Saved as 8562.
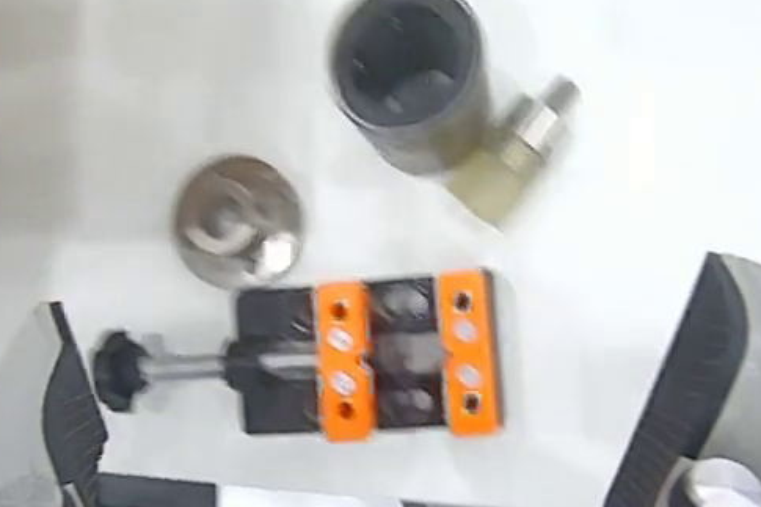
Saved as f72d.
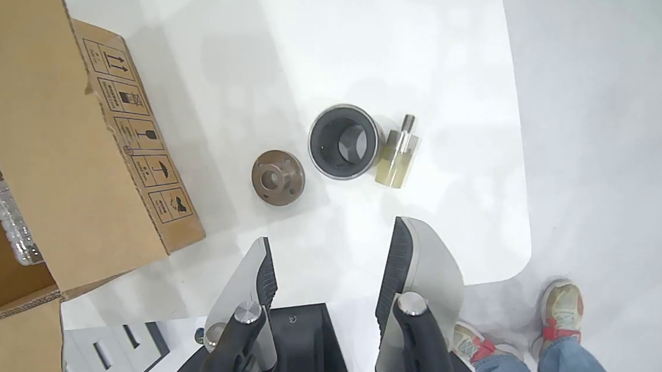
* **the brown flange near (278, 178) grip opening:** 5.5 centimeters
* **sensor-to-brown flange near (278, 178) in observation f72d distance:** 27.8 centimeters
